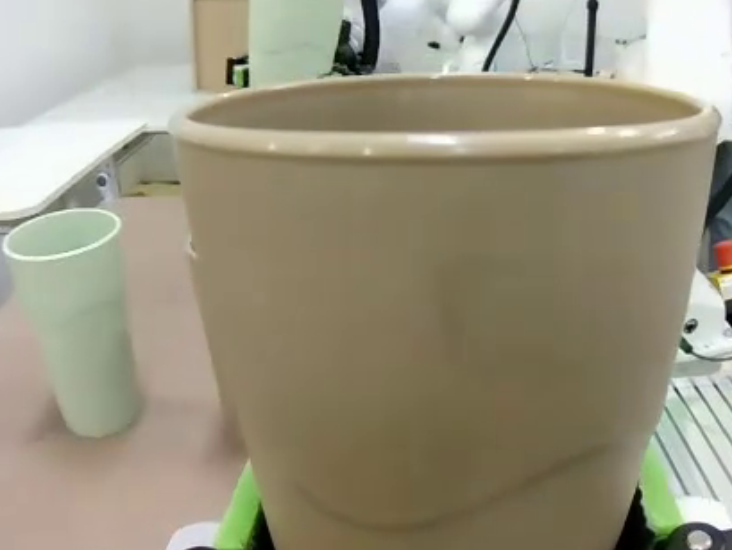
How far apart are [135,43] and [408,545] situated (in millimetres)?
3569

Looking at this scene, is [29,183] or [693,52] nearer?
[693,52]

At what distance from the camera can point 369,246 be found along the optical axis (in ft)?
0.20

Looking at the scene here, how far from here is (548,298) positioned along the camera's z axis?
2.51 inches

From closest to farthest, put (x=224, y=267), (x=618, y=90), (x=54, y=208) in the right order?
(x=224, y=267) < (x=618, y=90) < (x=54, y=208)

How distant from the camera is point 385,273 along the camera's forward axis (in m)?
0.06

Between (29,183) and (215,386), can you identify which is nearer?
(215,386)

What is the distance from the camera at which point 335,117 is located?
0.12m

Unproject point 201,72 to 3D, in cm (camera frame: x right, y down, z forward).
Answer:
(-59.7, -72.5, 221.4)

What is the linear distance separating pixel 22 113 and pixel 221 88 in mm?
761

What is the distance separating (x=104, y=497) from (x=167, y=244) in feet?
1.42

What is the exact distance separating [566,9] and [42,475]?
126.74 inches

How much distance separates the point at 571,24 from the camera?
3.02 m

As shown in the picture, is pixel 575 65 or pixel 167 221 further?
pixel 575 65

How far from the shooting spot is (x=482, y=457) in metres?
0.07

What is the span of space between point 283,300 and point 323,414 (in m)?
0.01

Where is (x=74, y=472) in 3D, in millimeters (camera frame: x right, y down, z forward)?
(-217, 147, 435)

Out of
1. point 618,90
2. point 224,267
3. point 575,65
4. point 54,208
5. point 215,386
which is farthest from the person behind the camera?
point 575,65

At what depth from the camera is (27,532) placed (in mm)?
377

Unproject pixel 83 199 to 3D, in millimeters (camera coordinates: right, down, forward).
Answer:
(-545, -142, 1165)

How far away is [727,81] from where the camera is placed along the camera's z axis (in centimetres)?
58.9

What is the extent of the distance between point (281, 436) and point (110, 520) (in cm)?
38.2

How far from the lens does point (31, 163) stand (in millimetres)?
1167
